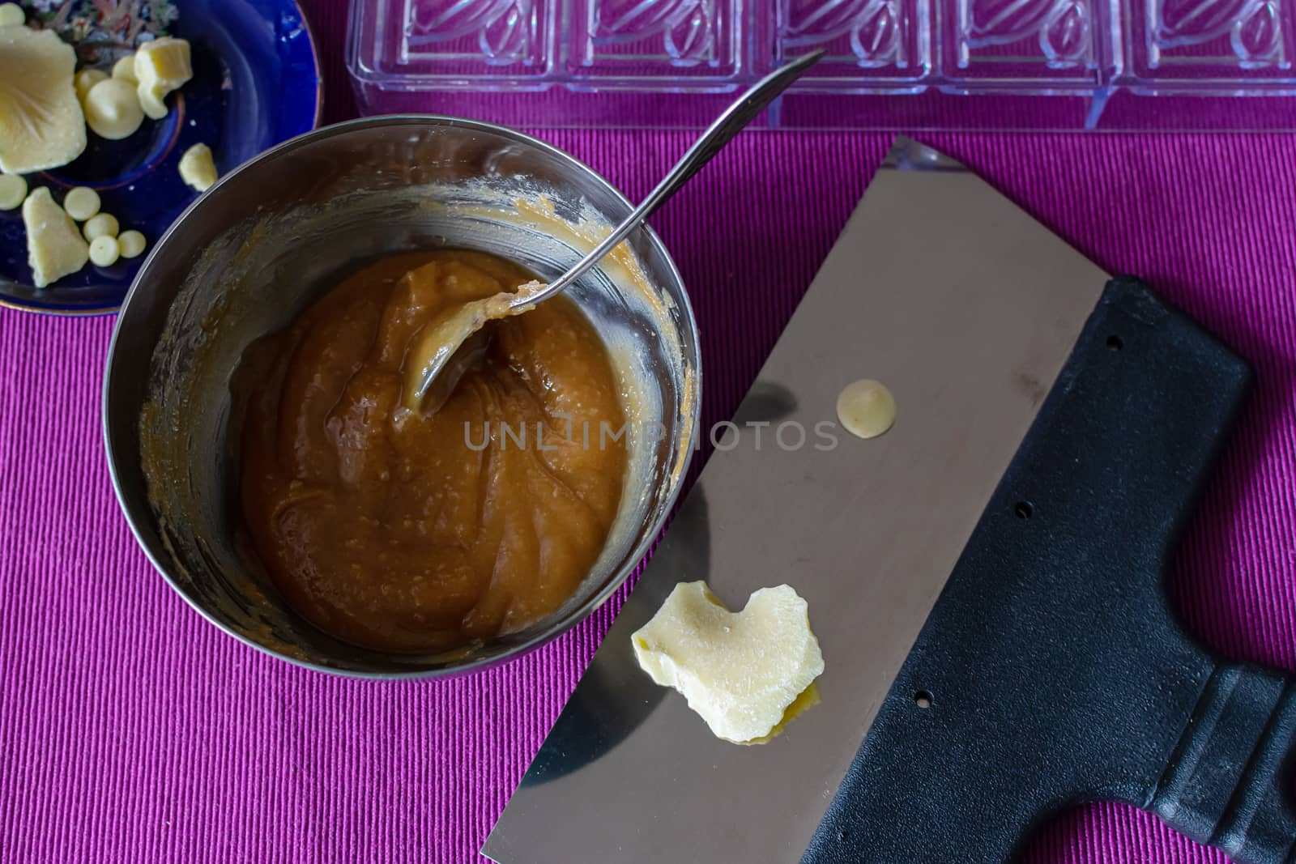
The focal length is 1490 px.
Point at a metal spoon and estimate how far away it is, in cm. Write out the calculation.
Location: (466, 326)
Opposite edges: (403, 401), (820, 51)
Apparent span = sqrt((820 - 403)^2 + (401 - 51)^2) = 544 px
Physical span: about 14.4 cm
Depth = focal length * physical span / apparent span = 1490 * 14.4 / 544 = 39.4 cm
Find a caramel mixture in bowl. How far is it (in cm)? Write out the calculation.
Location: (434, 475)
Opposite edges: (252, 542), (613, 375)
Apparent span = sqrt((613 - 252)^2 + (542 - 375)^2) = 398 px
Physical span: about 10.8 cm
Depth = focal length * physical span / apparent span = 1490 * 10.8 / 398 = 40.4 cm
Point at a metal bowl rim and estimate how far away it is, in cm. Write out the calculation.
Location: (568, 617)
Opposite edges: (267, 151), (557, 632)
Apparent span = sqrt((557 - 267)^2 + (632 - 151)^2) = 562 px
Physical span: about 13.9 cm
Depth = focal length * physical span / apparent span = 1490 * 13.9 / 562 = 36.9 cm
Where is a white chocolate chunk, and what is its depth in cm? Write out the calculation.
Location: (732, 657)
Opposite edges: (635, 632), (816, 678)
Apparent span = sqrt((816 - 635)^2 + (678 - 632)^2) = 187 px
Physical span: about 5.1 cm
Depth = focal length * physical span / apparent span = 1490 * 5.1 / 187 = 40.6 cm
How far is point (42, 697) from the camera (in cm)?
43.1
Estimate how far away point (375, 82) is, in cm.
45.0
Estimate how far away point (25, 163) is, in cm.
44.0
